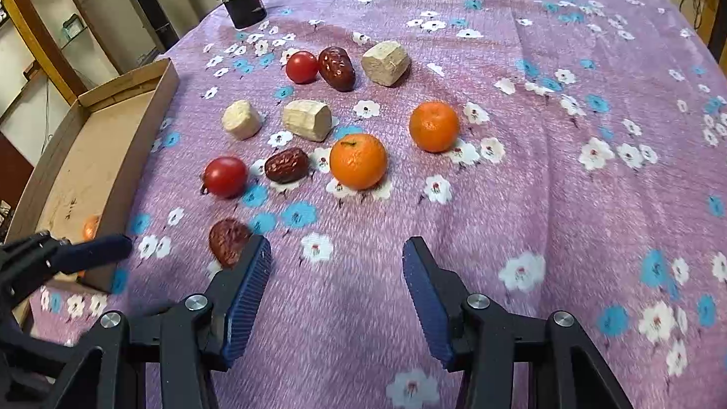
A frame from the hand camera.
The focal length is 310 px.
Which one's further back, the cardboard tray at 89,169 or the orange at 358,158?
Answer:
For the cardboard tray at 89,169 versus the orange at 358,158, the deeper object is the cardboard tray.
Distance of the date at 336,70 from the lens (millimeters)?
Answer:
In this image, the depth of the date at 336,70 is roughly 256 mm.
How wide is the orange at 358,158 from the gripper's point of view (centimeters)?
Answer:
The orange at 358,158 measures 3.6 cm across.
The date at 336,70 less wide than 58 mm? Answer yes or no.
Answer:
Yes
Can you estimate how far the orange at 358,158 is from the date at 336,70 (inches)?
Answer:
The date at 336,70 and the orange at 358,158 are 4.2 in apart.
